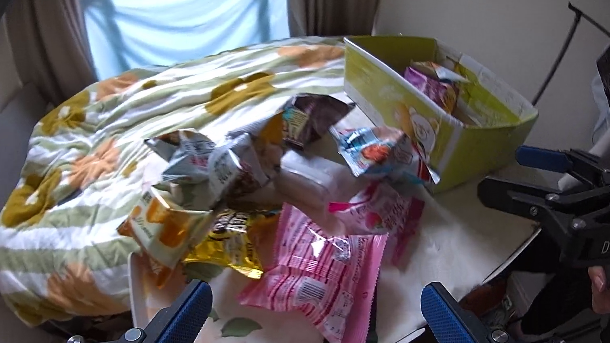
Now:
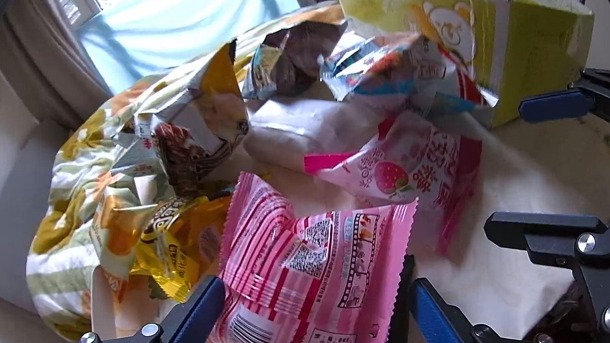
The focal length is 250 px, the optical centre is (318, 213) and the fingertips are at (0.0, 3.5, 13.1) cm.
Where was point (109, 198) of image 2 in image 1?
[157, 197]
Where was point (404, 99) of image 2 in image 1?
[385, 175]
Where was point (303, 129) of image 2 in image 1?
[320, 180]
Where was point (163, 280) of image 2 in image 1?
[231, 267]
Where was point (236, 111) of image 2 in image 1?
[276, 157]
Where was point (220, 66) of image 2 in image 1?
[275, 125]
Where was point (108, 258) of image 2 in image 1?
[157, 247]
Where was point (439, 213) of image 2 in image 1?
[394, 242]
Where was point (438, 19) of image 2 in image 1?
[416, 121]
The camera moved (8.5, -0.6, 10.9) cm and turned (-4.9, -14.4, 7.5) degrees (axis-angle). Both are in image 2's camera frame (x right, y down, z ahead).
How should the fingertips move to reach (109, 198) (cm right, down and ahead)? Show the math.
In image 1: (157, 197)
Lens distortion: too large to triangulate
Depth ≈ 17.8 cm
Right of the camera ≈ -20.3 cm
Down from the camera ≈ -1.5 cm
From the fingertips = (right, down, depth) - fingertips = (-20.3, -1.5, 17.8) - (0.0, 3.5, 13.1) = (-20.3, -5.0, 4.7) cm
Would the fingertips close on that exact spot? no
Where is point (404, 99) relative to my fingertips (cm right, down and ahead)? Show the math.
In image 1: (385, 175)
Lens distortion: too large to triangulate
Depth ≈ 15.3 cm
Right of the camera ≈ 6.0 cm
Down from the camera ≈ -8.0 cm
From the fingertips = (right, down, depth) - fingertips = (6.0, -8.0, 15.3) - (0.0, 3.5, 13.1) = (6.0, -11.5, 2.2) cm
Would the fingertips close on that exact spot? no
